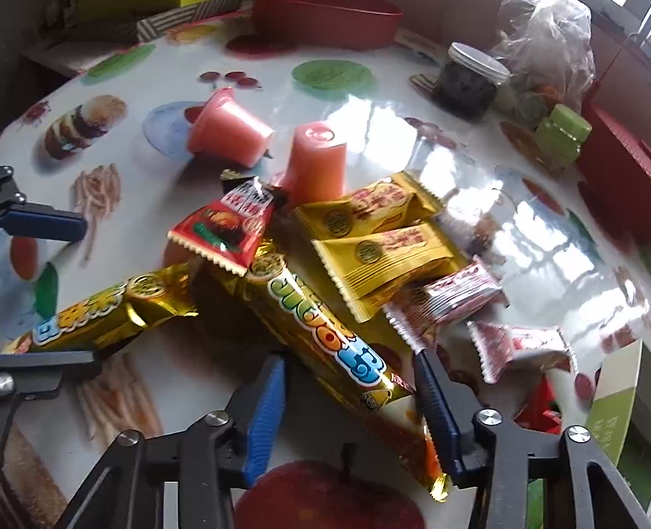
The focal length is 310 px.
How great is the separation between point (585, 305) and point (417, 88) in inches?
10.44

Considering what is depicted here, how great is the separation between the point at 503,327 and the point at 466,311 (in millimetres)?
23

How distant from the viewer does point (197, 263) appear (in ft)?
0.478

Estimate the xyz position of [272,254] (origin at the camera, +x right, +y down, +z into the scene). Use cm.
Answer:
(-2.3, -0.4, 13.1)

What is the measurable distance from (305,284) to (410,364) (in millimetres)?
60

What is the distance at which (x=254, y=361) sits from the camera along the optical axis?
127 mm

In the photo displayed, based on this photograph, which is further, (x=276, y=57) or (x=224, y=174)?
(x=276, y=57)

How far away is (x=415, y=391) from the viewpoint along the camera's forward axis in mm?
106

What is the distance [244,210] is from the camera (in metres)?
0.139

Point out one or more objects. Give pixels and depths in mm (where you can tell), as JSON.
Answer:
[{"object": "red packet", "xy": [224, 230], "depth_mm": 131}, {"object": "red basket", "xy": [630, 168]}, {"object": "open green-and-white box", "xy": [644, 433]}, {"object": "dark jar", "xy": [470, 81], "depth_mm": 256}]

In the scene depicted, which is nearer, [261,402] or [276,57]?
[261,402]

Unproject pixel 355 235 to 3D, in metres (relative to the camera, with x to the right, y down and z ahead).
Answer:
(0.015, -0.014, 0.151)

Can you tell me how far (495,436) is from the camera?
0.200 ft

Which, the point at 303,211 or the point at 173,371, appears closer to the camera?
the point at 173,371

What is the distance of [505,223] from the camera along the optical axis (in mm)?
194

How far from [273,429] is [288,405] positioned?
0.083 feet

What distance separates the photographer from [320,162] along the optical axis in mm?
146

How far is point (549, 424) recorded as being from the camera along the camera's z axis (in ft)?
0.317
